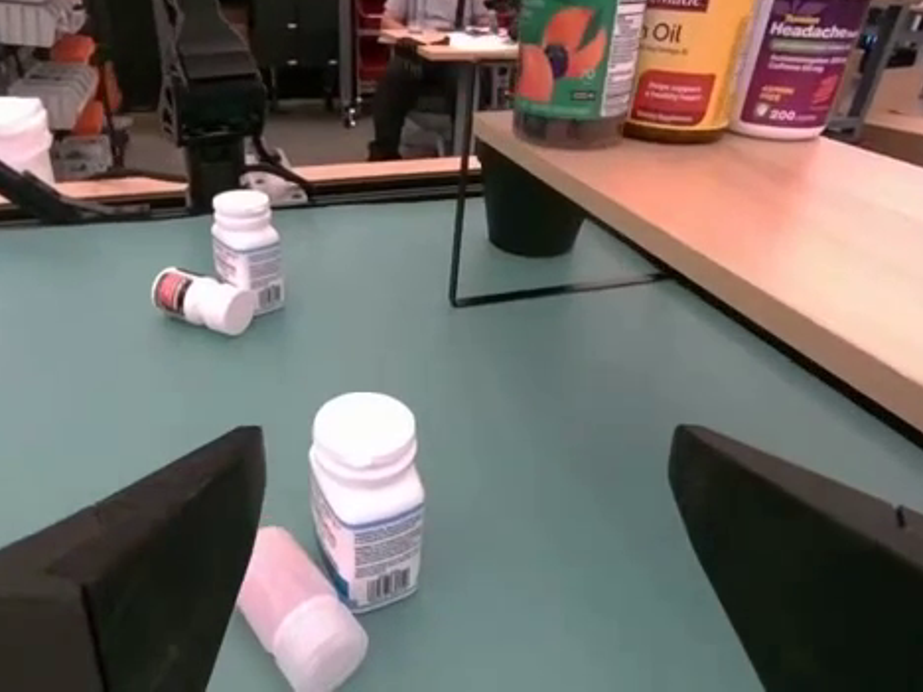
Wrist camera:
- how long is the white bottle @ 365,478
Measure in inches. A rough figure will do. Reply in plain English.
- around 4 inches
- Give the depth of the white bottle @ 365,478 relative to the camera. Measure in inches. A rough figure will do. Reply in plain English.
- I'd estimate 9 inches.
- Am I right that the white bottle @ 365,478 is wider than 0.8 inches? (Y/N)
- Y
